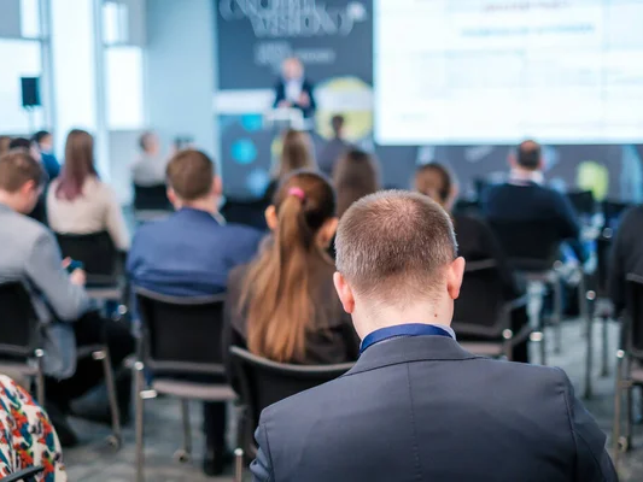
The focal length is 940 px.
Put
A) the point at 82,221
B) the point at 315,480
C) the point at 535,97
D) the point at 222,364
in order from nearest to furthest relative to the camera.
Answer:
1. the point at 315,480
2. the point at 222,364
3. the point at 82,221
4. the point at 535,97

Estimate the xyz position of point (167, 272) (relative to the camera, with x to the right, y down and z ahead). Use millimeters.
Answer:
(-638, 132, 3906)

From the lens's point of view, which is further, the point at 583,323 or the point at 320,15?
the point at 320,15

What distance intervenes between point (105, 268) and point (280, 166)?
4.32 ft

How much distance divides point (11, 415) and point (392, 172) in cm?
905

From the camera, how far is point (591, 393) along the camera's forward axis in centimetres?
533

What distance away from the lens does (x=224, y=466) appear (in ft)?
14.1

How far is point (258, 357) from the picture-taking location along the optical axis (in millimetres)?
2795

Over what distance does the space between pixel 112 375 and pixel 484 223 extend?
1.98 metres

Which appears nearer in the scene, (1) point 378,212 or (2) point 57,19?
(1) point 378,212

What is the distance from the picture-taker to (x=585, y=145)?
33.0 feet

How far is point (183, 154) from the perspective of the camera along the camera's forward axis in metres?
3.96

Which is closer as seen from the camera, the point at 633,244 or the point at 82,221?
the point at 633,244

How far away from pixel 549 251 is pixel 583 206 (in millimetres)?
1693

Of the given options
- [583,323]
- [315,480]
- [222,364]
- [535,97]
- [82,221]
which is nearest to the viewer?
[315,480]

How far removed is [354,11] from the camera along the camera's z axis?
36.5 ft

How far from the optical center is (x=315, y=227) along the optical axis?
10.4 ft

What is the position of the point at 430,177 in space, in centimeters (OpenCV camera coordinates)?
(55, -32, 473)

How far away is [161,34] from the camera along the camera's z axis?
12.5 meters

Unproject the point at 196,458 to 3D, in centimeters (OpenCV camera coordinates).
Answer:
(-59, 102, 443)

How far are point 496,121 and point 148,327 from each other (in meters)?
7.39

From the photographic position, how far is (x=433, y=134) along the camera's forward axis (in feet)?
35.3

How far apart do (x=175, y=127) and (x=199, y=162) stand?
8.83 metres
